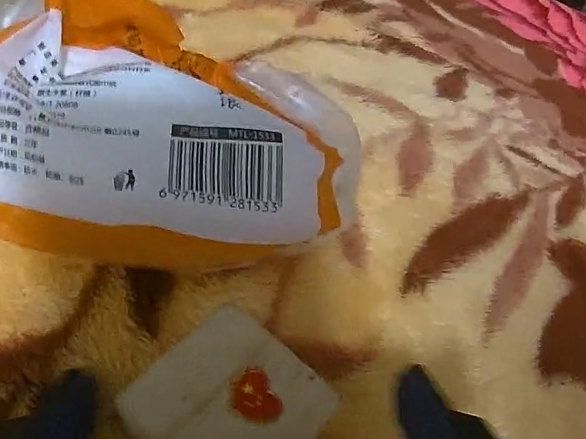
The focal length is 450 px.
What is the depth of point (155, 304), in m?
0.123
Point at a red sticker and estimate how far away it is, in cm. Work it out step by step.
Position in the image: (256, 398)
Edge pixels: (240, 373), (267, 423)
Size in pixels = √((267 − 240)² + (423 − 373)²) = 57 px
Actual size ≈ 1.1 cm
Depth = focal length × actual size ÷ size in pixels = 450 × 1.1 ÷ 57 = 8.7 cm
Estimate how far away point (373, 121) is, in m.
0.190
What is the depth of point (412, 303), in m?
0.148
